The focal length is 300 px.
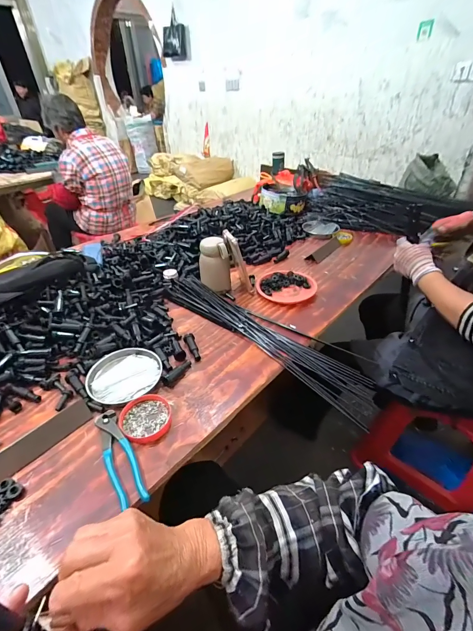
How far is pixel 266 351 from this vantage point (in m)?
0.623

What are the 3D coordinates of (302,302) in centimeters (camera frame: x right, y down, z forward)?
(16.7, -3.3, 75.6)

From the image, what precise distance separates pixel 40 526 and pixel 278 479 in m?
1.170

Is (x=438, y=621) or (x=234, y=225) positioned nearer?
(x=438, y=621)

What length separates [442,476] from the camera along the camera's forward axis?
1.105 metres

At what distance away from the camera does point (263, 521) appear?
0.308 meters

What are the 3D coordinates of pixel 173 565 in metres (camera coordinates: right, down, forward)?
(-0.055, 0.217, 0.257)

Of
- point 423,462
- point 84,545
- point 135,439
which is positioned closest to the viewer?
point 84,545

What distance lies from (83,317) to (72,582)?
1.754ft

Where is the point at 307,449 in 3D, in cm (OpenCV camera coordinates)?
(31.4, 58.8, 131.2)

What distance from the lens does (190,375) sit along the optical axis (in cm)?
57.7

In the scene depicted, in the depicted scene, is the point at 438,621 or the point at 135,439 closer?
the point at 438,621

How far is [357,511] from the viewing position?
0.306 m

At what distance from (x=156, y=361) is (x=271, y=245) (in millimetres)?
606

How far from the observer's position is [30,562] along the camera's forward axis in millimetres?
351

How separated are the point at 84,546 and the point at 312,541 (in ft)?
0.706

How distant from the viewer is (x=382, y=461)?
1085 mm

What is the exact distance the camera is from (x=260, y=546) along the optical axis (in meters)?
0.281

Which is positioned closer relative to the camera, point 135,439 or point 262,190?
point 135,439

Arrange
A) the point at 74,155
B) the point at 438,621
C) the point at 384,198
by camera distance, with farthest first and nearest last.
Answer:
the point at 74,155
the point at 384,198
the point at 438,621

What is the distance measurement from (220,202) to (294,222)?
466 mm

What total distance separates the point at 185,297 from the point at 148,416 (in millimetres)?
355

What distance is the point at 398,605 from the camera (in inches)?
8.21
